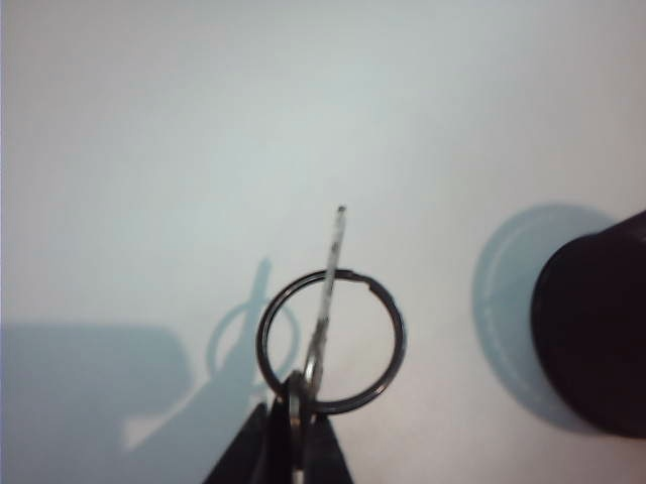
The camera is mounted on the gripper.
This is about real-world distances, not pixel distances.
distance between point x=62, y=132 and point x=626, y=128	243 millimeters.
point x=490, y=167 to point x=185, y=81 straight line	132 millimeters.
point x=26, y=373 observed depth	150 millimeters.
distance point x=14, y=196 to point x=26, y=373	62 millimeters.
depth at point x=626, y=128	216 millimeters.
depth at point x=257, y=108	187 millimeters.
